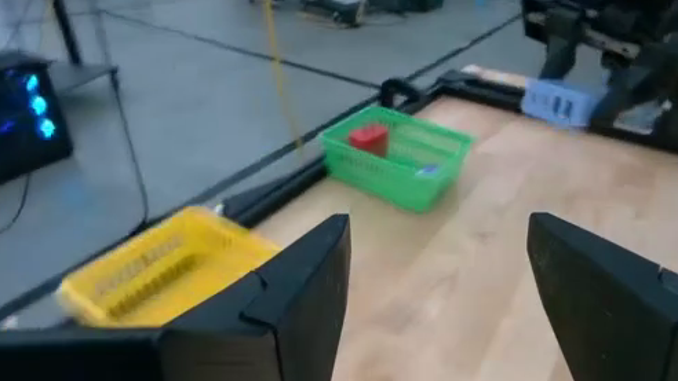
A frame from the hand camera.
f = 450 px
Operator: Would a sideways shift to the camera's right take the gripper toward or away from the small blue block at pixel (556, 103)?
(1) away from (2) toward
Robot: 2
Operator: If the small blue block at pixel (556, 103) and the red block at pixel (370, 138) were lined up directly in front of the lens without changing how far each is from it, which would be at least partly hidden, the red block at pixel (370, 138) or the small blue block at pixel (556, 103)?
(1) the red block (2) the small blue block
Robot: 1
Operator: If the small blue block at pixel (556, 103) were moved to the other side of the red block at pixel (370, 138), which way would it travel in the picture, right or left?
(1) left (2) right
Robot: 1
Operator: Would the red block at pixel (370, 138) survive a crop that discards everything to the right of the gripper?
(1) no (2) yes
Robot: 2
Operator: If the camera moved only as far as the red block at pixel (370, 138) is away, would it still fall short of the small blue block at pixel (556, 103)?
(1) no (2) yes
Robot: 1
